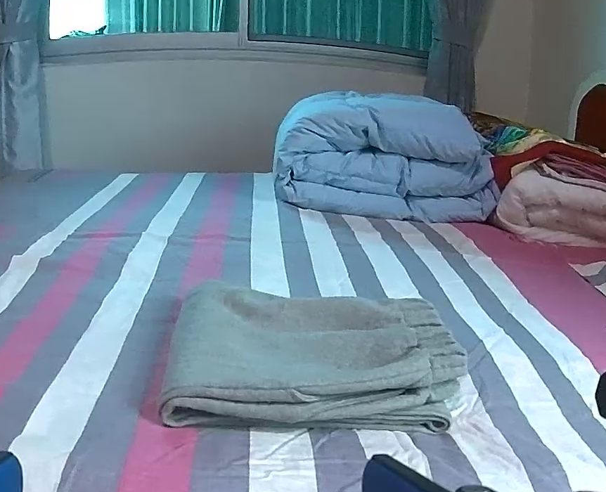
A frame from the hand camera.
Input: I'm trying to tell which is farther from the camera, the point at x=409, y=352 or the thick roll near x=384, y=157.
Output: The thick roll near x=384, y=157.
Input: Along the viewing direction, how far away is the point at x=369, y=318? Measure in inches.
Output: 22.3 inches.
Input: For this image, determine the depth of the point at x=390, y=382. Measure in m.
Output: 0.465 meters.
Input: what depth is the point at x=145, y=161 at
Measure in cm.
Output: 195.7 centimeters.
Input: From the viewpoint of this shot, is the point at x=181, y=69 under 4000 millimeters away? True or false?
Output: True.
